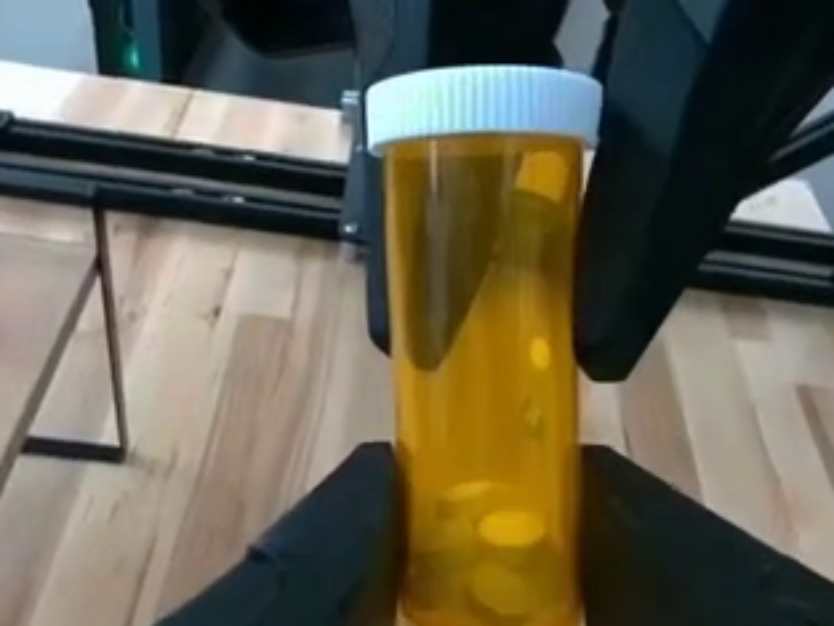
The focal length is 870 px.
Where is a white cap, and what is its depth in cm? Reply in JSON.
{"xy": [507, 99], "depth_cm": 9.1}
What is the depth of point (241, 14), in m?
0.173
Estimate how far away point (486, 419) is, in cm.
9.4
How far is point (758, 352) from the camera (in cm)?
60.6
